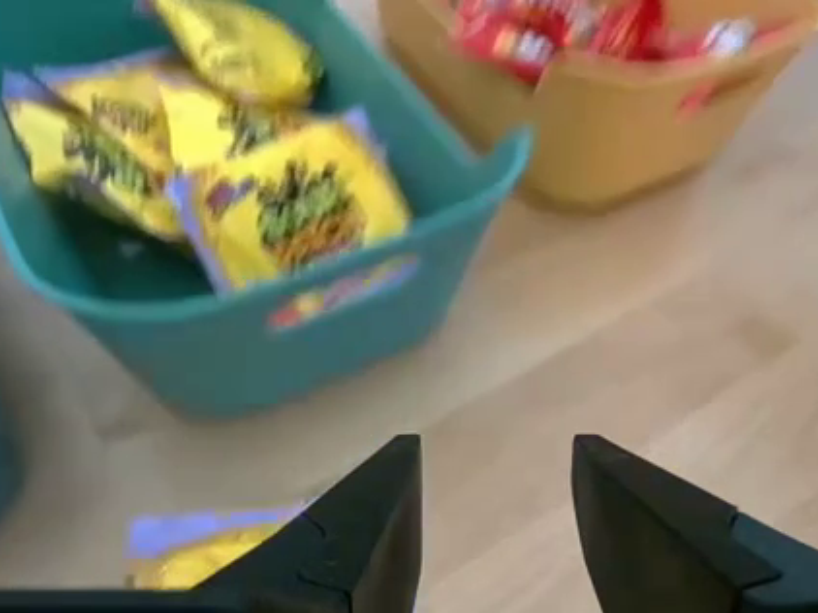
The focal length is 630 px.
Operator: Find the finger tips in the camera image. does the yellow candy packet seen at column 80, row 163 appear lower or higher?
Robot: higher
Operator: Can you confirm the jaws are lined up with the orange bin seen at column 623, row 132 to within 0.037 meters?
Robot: no
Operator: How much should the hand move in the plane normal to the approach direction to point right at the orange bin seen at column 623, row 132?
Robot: 0.059 meters to the right, 0.054 meters up
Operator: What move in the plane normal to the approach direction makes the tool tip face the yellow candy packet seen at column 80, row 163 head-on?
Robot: 0.128 meters to the left, 0.045 meters up
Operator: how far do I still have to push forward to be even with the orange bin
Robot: about 0.153 meters
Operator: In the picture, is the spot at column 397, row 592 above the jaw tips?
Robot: no
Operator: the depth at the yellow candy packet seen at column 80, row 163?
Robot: about 0.204 meters
